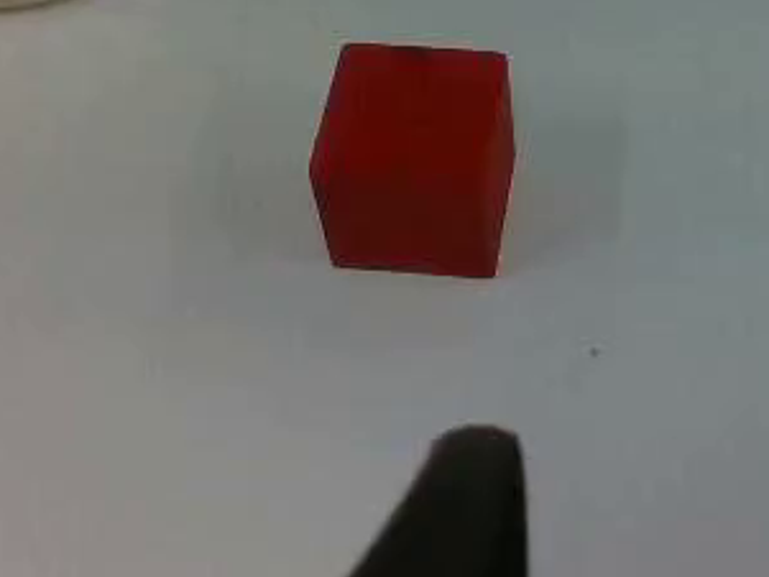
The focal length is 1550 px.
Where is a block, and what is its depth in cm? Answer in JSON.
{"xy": [417, 136], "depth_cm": 43.7}
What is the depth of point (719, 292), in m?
0.46
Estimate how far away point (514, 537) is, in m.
0.10
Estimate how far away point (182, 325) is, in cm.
45.6
